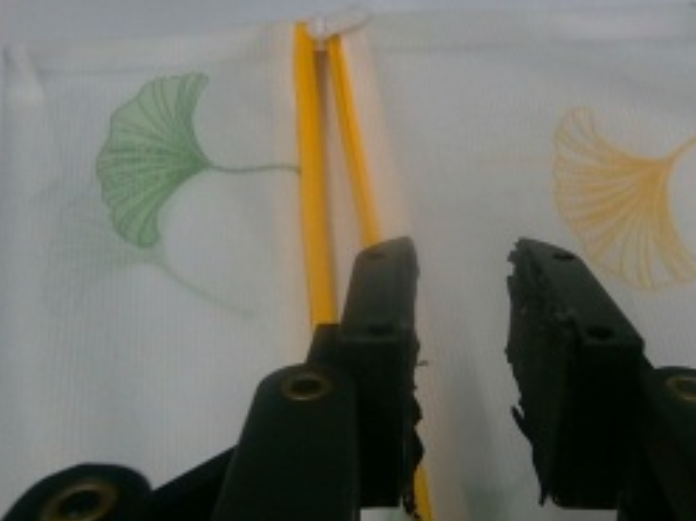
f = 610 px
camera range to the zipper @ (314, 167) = 17.8 cm
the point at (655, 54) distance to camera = 20.1 cm
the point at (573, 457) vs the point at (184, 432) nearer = the point at (573, 457)
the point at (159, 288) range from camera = 17.1 cm
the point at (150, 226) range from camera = 17.8 cm
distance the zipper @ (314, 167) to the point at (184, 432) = 7.9 cm
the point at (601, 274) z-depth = 16.9 cm
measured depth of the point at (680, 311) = 16.5 cm
